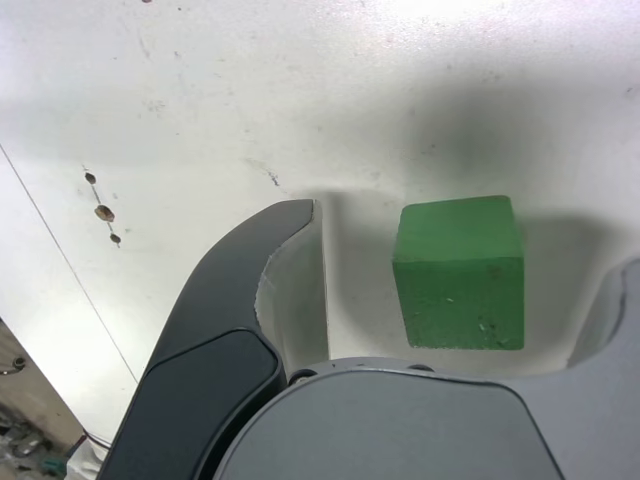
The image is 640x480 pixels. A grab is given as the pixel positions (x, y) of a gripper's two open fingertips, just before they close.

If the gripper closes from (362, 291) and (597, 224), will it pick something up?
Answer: Yes

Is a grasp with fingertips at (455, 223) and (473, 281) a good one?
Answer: No

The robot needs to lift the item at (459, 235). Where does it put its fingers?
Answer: [[379, 259], [548, 250]]

